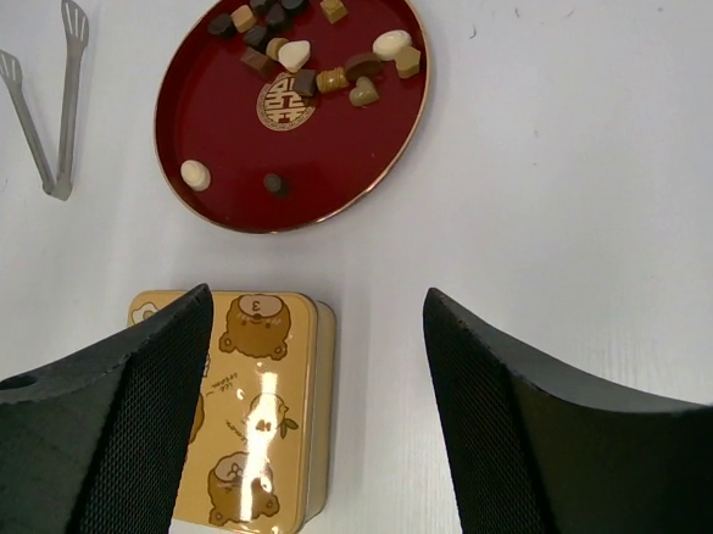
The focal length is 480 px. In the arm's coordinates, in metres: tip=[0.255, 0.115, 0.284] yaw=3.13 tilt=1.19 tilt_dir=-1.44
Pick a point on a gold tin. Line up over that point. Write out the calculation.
Gold tin: pixel (256, 472)
Going straight down, the gripper lands at: (437, 352)
Gap right in the image: about -0.130 m
Gap up in the image: about -0.090 m
Image right, in the arm's axes = (cos(yaw), sin(yaw)) = (cos(3.13), sin(3.13)) = (-1.000, 0.012)
Image up, in the arm's axes = (-sin(yaw), cos(yaw)) = (-0.012, -1.000)
Move = gap right * image right + gap up * image up = -0.130 * (-1.000, 0.012) + (-0.090) * (-0.012, -1.000) = (0.131, 0.088) m
Target = tip + move = (0.255, 0.115) + (0.131, 0.088) = (0.386, 0.203) m
Length of the move = sqrt(0.131^2 + 0.088^2) = 0.158 m
Already lined up (within 0.02 m)? 0.158 >= 0.02, so no
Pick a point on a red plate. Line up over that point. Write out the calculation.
Red plate: pixel (335, 149)
Going straight down, the gripper lands at: (437, 352)
Gap right in the image: about -0.083 m
Gap up in the image: about 0.194 m
Image right, in the arm's axes = (cos(yaw), sin(yaw)) = (cos(3.13), sin(3.13)) = (-1.000, 0.012)
Image up, in the arm's axes = (-sin(yaw), cos(yaw)) = (-0.012, -1.000)
Move = gap right * image right + gap up * image up = -0.083 * (-1.000, 0.012) + 0.194 * (-0.012, -1.000) = (0.081, -0.195) m
Target = tip + move = (0.255, 0.115) + (0.081, -0.195) = (0.336, -0.080) m
Length of the move = sqrt(0.081^2 + (-0.195)^2) = 0.211 m
Already lined up (within 0.02 m)? 0.211 >= 0.02, so no
